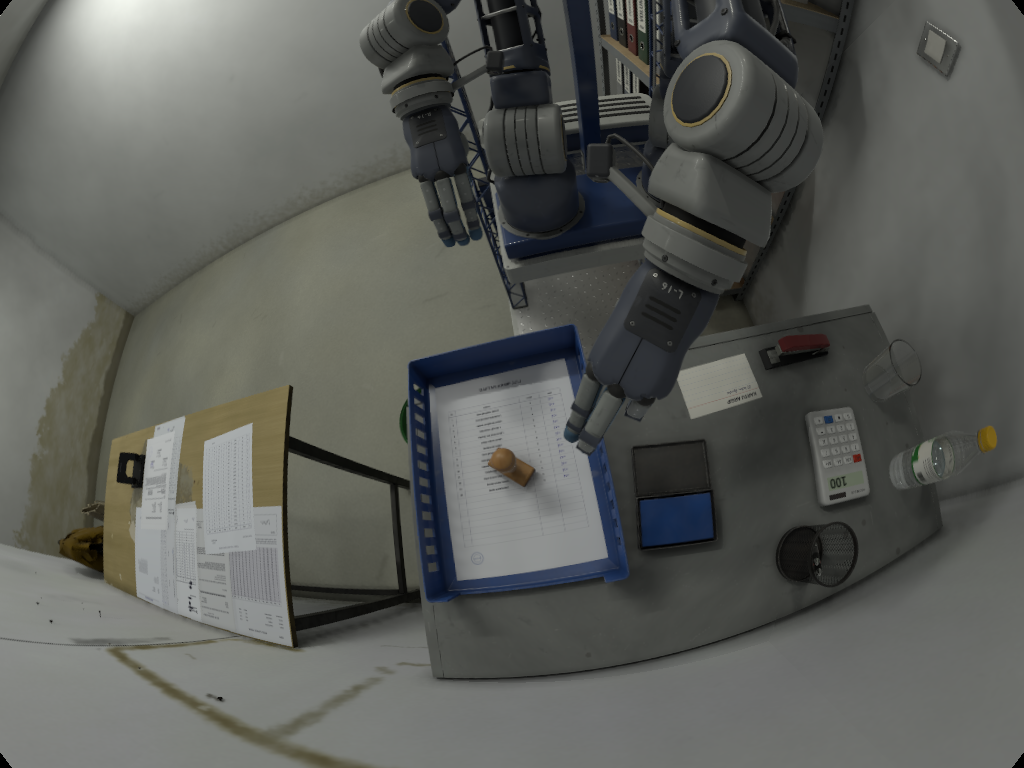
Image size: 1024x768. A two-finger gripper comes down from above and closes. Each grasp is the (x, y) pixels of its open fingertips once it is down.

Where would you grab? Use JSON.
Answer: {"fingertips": [[494, 478], [519, 448]]}

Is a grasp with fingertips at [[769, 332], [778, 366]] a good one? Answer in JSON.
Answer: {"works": false, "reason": "off_balance"}

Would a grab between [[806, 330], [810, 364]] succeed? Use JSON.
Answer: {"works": true}

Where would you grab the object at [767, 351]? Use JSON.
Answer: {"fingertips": [[792, 331], [805, 365]]}

